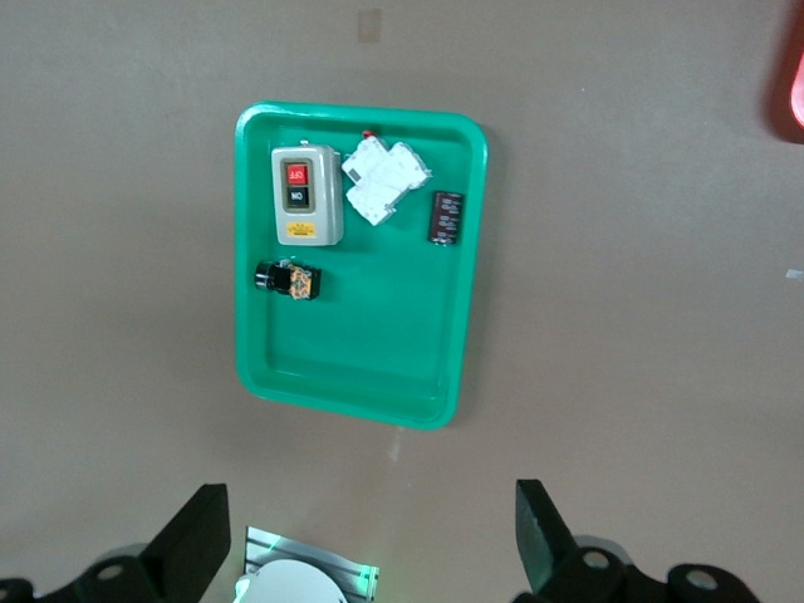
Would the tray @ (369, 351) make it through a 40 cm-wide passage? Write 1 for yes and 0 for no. 1
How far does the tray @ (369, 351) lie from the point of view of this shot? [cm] From where the picture was taken, the tray @ (369, 351) is about 56.2 cm away.
